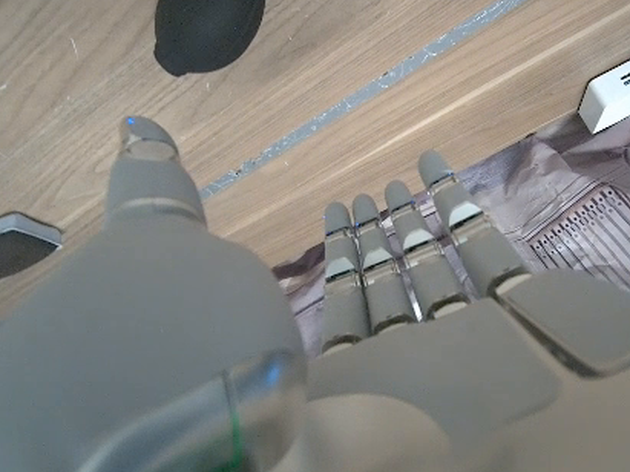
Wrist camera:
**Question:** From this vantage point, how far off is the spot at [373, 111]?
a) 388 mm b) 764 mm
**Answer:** a

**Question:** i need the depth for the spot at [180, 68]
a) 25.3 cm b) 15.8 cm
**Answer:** a

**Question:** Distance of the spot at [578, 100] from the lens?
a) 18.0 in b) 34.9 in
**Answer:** a

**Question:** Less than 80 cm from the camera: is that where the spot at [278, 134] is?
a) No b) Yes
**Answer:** b

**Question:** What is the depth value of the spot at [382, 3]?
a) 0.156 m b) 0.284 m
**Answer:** b

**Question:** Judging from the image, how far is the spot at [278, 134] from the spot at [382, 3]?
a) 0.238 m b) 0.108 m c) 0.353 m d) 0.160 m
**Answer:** d

